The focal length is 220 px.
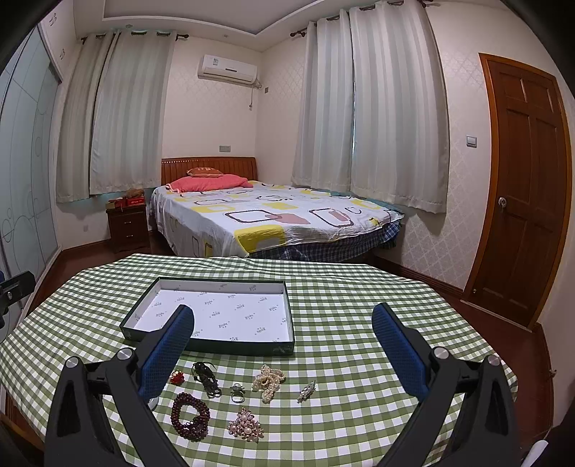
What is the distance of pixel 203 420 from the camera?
8.22 inches

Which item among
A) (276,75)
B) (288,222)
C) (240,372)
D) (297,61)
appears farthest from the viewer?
(276,75)

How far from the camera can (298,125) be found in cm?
216.9

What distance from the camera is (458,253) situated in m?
1.290

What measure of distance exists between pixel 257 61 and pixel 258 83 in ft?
1.292

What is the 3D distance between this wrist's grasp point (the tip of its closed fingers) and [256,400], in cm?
22.7

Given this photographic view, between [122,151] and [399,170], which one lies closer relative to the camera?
[399,170]

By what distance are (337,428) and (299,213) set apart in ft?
3.388

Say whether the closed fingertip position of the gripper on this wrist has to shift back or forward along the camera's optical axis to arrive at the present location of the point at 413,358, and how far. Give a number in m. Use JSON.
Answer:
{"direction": "back", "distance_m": 0.062}

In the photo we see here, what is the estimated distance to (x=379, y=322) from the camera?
0.337 ft

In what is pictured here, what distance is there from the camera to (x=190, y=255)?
1.213 metres

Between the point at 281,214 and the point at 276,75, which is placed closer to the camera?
the point at 281,214

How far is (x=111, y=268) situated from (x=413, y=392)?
2.683ft

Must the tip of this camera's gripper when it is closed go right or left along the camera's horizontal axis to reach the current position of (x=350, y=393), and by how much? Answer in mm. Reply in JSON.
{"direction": "right", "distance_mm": 104}

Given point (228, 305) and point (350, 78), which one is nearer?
point (228, 305)

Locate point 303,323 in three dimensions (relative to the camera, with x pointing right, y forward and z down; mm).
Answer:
(47, 434, 160)

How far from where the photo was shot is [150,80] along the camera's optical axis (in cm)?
167.0

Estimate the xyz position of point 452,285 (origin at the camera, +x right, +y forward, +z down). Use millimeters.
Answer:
(1375, 1355, 315)

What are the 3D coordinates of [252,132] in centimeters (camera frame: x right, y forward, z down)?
(-41.8, 293.9, -169.2)

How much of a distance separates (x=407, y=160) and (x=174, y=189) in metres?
2.243

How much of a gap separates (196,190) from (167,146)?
0.838 meters

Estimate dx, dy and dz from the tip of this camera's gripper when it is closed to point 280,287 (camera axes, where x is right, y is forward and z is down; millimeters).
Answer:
(-3, 401, 64)

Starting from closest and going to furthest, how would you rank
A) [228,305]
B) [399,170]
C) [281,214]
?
1. [228,305]
2. [281,214]
3. [399,170]

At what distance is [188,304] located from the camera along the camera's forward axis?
46.6cm

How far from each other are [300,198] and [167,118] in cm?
200.5

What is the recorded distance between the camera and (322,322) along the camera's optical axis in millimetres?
436

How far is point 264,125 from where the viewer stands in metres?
2.788
